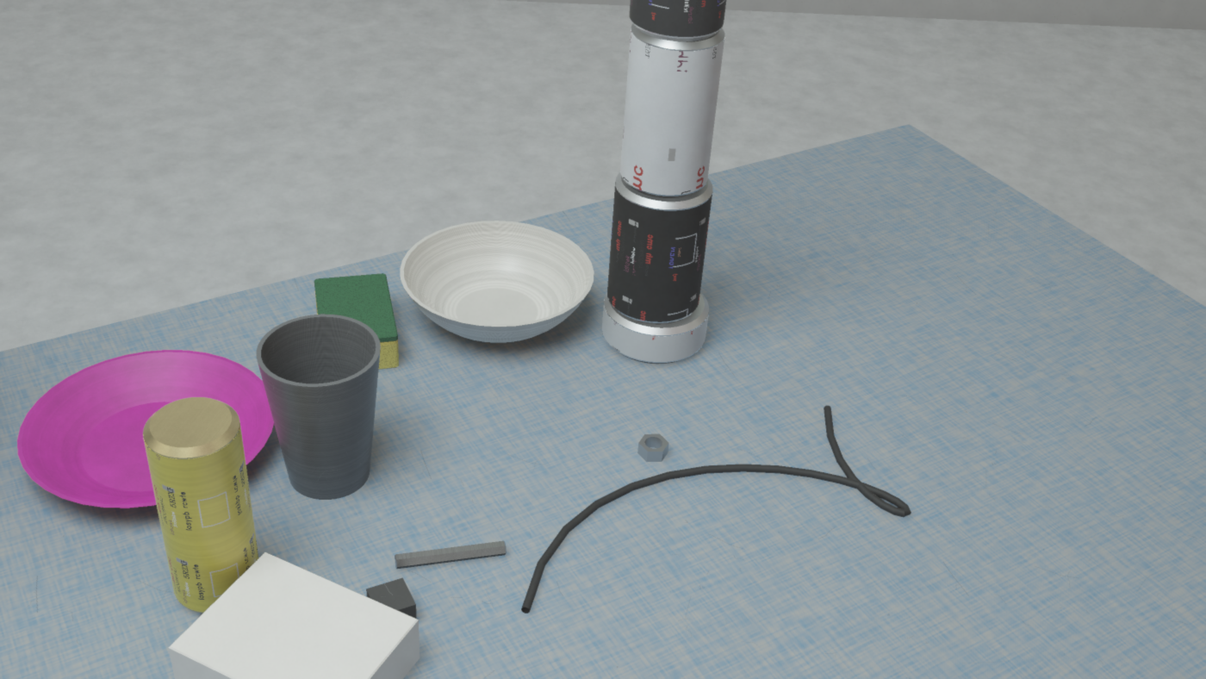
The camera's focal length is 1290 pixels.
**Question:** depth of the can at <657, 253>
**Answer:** 0.968 meters

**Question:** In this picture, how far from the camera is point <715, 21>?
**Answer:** 0.878 meters

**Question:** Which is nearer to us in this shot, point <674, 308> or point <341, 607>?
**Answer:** point <341, 607>

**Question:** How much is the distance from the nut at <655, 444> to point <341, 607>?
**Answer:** 0.278 meters

